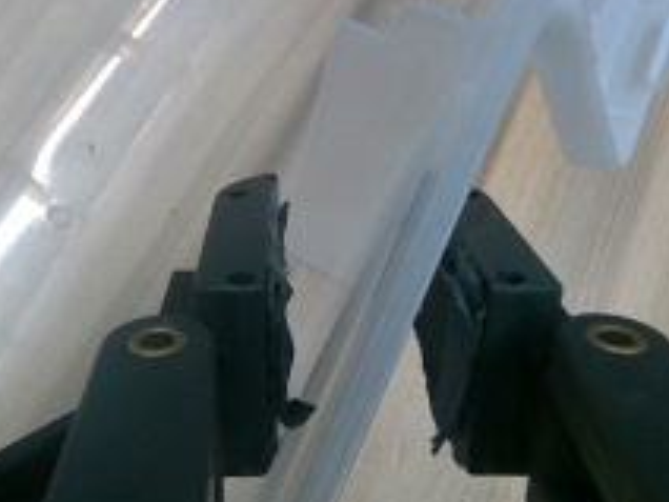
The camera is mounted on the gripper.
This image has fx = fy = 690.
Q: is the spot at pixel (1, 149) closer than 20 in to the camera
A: yep
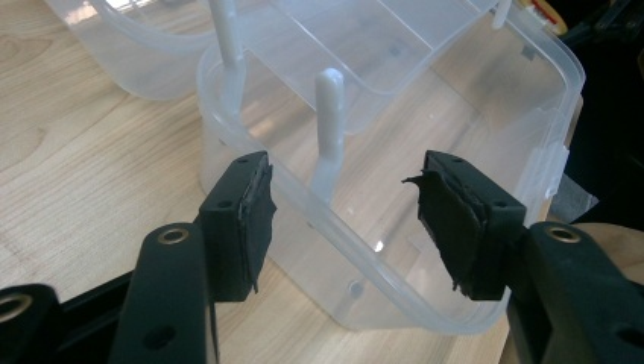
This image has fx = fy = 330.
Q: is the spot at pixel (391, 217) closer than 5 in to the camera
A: nope
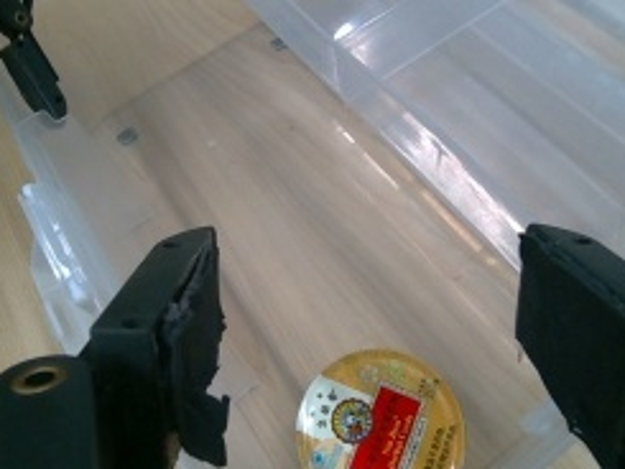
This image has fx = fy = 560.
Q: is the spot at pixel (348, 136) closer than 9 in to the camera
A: nope
